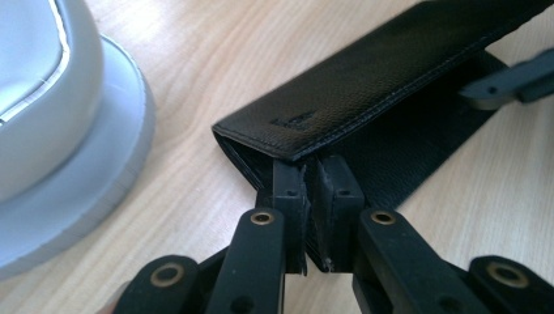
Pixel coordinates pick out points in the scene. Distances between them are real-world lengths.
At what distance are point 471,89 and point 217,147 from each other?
129 mm

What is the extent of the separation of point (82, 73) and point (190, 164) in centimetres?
7.0

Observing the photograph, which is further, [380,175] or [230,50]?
[230,50]

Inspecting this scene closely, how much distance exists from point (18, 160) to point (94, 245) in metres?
0.059

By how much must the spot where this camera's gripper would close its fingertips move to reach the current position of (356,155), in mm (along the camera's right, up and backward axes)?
(38, 9, -59)

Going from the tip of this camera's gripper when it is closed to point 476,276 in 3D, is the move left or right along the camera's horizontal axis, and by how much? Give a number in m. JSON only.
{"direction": "right", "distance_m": 0.030}

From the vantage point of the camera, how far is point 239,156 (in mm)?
152

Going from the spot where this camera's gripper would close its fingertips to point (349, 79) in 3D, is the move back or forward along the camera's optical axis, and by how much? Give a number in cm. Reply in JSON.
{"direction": "forward", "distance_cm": 2.2}

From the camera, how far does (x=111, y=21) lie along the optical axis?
0.217m

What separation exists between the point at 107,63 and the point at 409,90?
0.589 ft

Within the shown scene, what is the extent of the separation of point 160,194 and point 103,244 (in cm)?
3.6

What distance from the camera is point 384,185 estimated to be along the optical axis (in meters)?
0.163

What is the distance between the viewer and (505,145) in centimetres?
17.9

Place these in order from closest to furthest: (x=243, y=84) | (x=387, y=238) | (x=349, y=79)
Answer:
(x=387, y=238), (x=349, y=79), (x=243, y=84)

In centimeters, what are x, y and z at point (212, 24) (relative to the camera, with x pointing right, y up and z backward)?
(-5.1, 10.3, -22.0)

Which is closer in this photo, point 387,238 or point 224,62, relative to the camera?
point 387,238

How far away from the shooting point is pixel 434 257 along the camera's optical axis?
57mm

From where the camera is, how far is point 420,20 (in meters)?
0.170

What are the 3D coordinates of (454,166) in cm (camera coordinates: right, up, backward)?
(10.7, -0.6, -17.1)

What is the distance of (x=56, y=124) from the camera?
0.109 metres

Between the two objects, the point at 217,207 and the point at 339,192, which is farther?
the point at 217,207

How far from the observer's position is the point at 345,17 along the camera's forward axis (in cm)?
22.9

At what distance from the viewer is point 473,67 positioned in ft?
0.662

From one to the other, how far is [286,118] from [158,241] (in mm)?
92

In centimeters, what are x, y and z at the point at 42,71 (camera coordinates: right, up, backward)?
(-8.7, 3.2, -10.4)

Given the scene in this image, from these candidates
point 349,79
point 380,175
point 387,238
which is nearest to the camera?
point 387,238

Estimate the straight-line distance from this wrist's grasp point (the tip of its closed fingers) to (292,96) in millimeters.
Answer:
56
